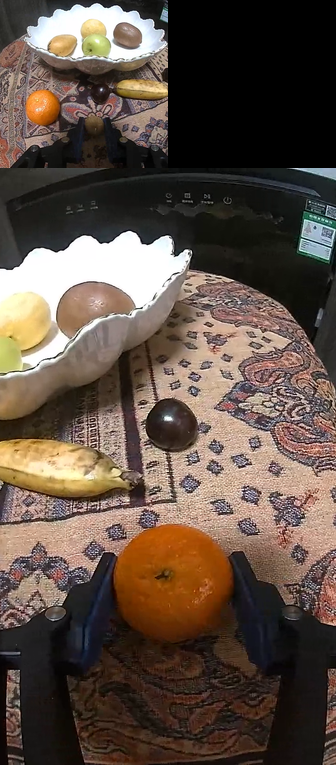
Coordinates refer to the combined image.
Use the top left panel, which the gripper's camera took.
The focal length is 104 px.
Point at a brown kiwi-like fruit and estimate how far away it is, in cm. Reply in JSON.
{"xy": [127, 35], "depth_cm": 17.3}
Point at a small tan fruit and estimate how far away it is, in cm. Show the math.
Pixel: (94, 125)
Endpoints: (93, 135), (94, 115)
Size in the image = √((94 - 93)² + (135 - 115)²) = 20 px
Physical size ≈ 2.2 cm
Distance = focal length · physical size / size in the image = 104 · 2.2 / 20 = 11.4 cm
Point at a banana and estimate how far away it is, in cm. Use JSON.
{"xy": [144, 89], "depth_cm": 13.2}
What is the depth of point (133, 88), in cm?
13.4
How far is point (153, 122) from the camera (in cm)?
12.9
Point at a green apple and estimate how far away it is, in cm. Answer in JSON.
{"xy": [96, 45], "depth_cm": 14.7}
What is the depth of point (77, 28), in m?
0.240
